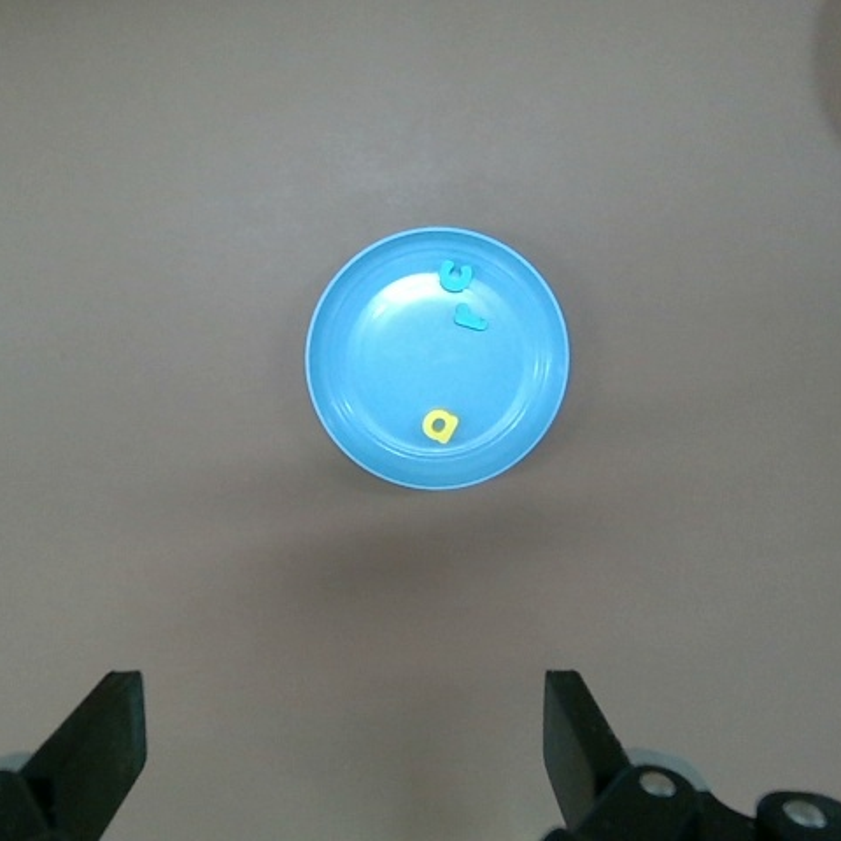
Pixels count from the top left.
**Question:** How far should I advance the hand so its fingertips are level with the blue plate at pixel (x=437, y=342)?
**Answer:** 37.3 cm

**Question:** Does the end effector have to travel left to line up with the blue plate? (Y/N)
**Answer:** N

**Question:** Up or down in the image to point at the blue plate?
**Answer:** Up

